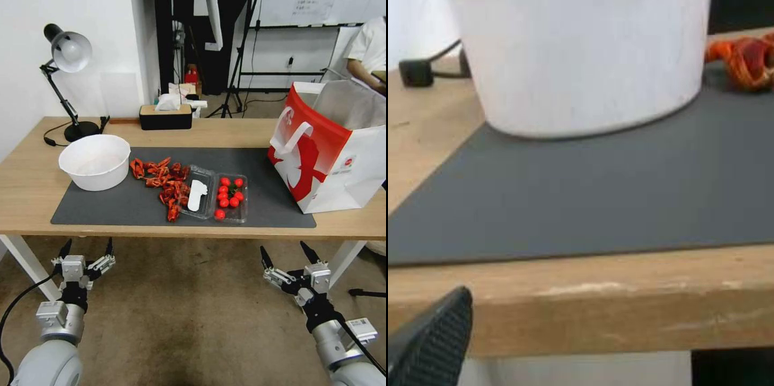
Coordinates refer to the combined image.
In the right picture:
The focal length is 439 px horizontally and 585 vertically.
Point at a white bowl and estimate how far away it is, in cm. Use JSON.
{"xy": [587, 38], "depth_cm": 27.6}
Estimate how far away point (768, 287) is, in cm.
15.6
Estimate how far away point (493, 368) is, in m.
1.018
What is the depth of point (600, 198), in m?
0.226
